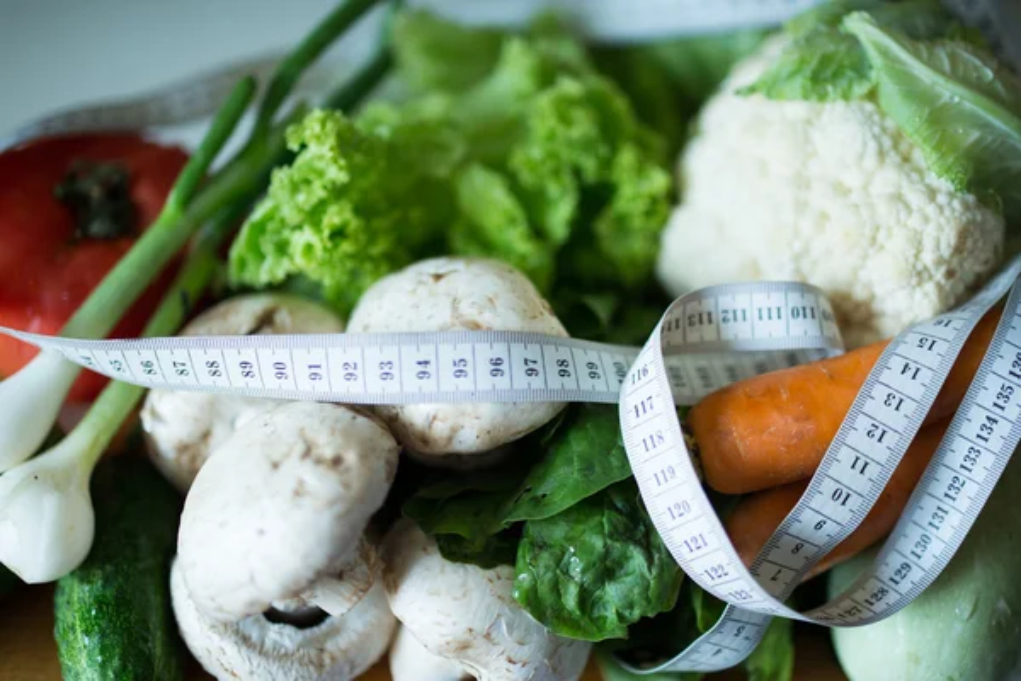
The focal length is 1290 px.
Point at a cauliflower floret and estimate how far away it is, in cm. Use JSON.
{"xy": [824, 210], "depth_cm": 40.8}
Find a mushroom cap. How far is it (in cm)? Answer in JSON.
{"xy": [283, 506], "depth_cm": 33.0}
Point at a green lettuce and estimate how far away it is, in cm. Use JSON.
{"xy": [468, 172], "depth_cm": 46.2}
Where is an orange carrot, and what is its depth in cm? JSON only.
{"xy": [800, 414], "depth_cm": 37.2}
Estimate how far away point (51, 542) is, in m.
0.357
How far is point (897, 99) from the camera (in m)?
0.393
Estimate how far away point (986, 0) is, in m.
0.441
